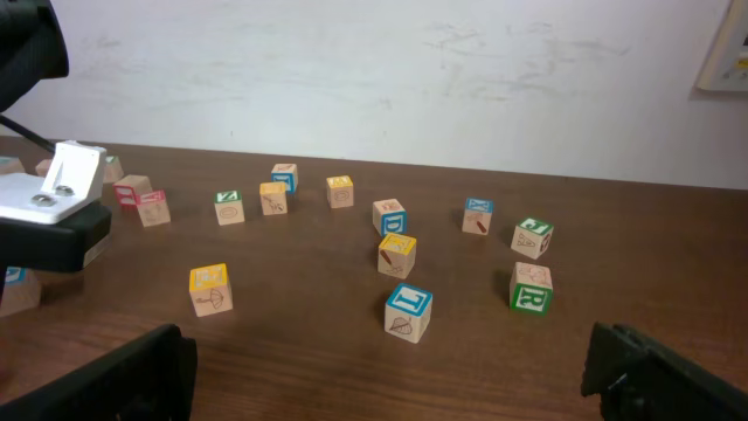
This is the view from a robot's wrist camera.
Operator: Which side would I find the green-bordered cube at [531, 285] on relative to my fingers, left or right?
Robot: Right.
Operator: Estimate how far from the lens the green-bordered cube at [531, 285] is.
Robot: 33.3 centimetres.
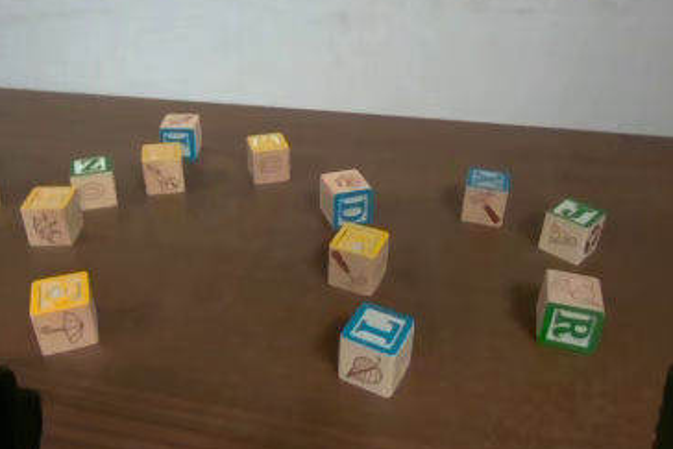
Operator: Which side would I find the green-bordered cube at [570, 307] on relative to my fingers, left or right?
Robot: Right.
Operator: Estimate how far from the lens the green-bordered cube at [570, 307] is.
Robot: 33.3 centimetres.
